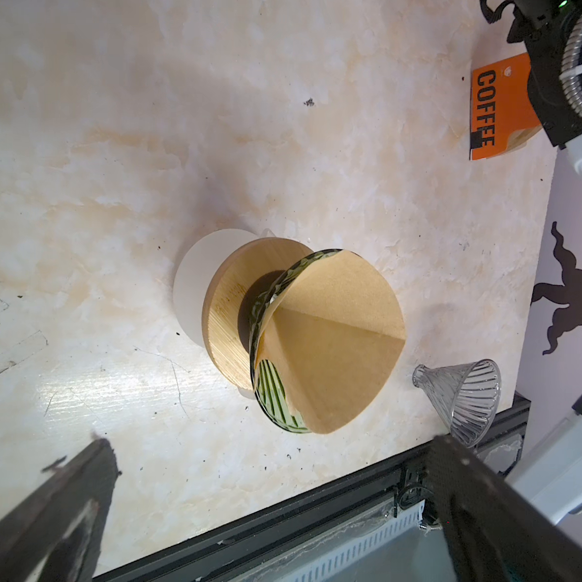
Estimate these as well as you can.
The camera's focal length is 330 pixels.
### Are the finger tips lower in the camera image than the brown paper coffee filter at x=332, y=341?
Yes.

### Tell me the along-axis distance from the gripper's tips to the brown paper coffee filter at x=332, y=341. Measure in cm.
Approximately 11.2 cm.

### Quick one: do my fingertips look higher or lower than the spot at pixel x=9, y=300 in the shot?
Lower.

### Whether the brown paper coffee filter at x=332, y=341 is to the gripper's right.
Yes.

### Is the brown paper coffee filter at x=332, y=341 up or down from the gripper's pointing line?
Down.

